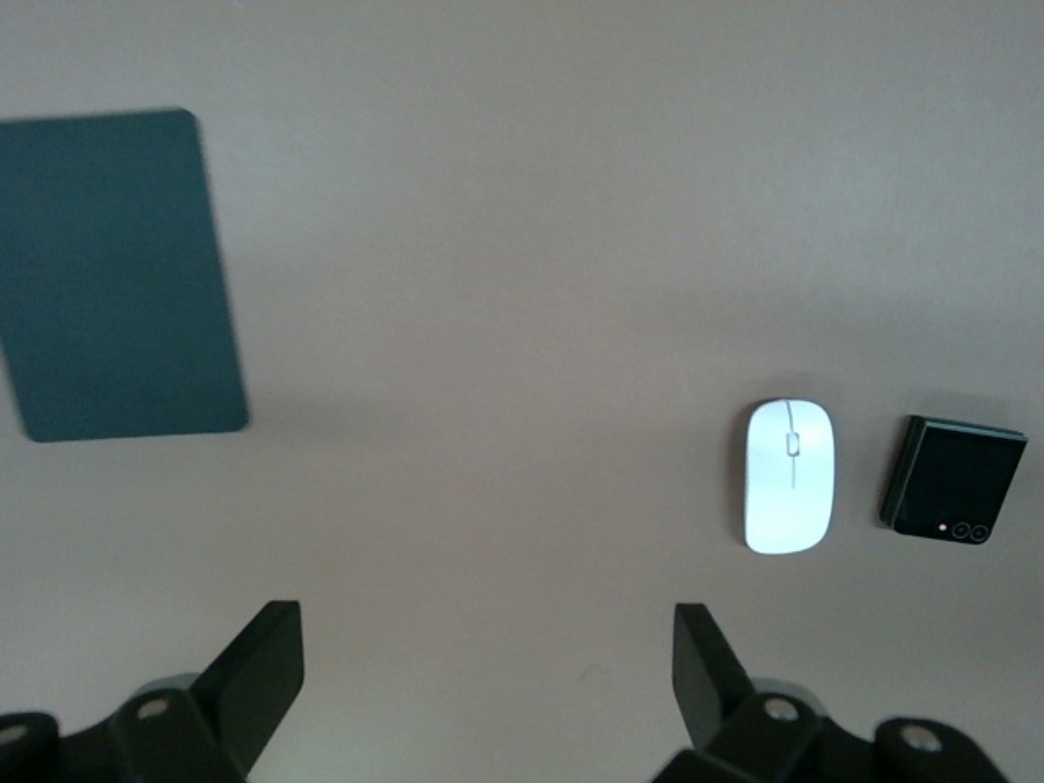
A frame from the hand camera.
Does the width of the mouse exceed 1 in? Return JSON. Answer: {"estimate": true}
